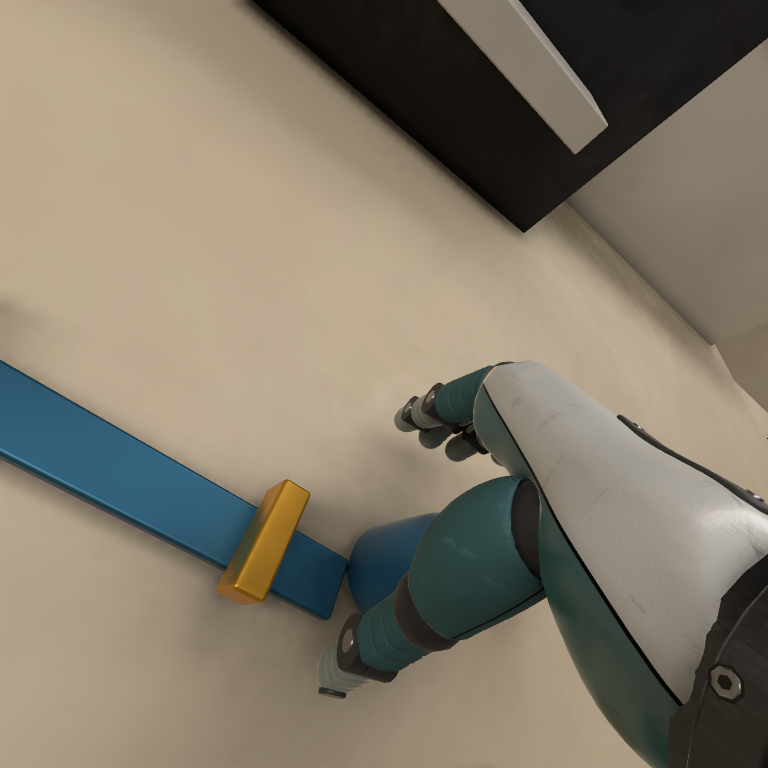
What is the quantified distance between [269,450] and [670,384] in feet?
2.844

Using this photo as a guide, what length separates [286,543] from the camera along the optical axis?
6.87 inches

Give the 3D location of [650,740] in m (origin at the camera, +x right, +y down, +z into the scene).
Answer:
(0.039, 0.053, 0.060)

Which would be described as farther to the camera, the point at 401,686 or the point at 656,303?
the point at 656,303

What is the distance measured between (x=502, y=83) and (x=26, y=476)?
57.7 cm

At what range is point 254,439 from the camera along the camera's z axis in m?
0.218

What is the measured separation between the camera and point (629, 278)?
3.314ft

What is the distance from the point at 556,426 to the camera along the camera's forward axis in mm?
98

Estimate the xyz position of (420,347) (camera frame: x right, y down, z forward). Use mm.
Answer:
(31, -31, 347)

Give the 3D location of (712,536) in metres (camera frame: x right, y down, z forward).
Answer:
(0.051, 0.024, 0.063)

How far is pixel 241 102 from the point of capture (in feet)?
1.113

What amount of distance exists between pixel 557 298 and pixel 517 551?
23.60 inches

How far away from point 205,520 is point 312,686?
0.090 meters

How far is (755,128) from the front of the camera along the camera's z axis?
0.802 meters

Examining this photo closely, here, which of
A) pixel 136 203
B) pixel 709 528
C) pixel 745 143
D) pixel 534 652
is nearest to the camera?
pixel 709 528

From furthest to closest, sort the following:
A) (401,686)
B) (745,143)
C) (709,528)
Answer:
(745,143), (401,686), (709,528)

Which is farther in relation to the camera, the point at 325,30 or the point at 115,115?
the point at 325,30

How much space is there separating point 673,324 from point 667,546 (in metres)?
1.296

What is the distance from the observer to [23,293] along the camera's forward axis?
0.181 metres

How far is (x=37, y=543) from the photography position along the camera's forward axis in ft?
0.489

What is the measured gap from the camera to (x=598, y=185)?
908 mm
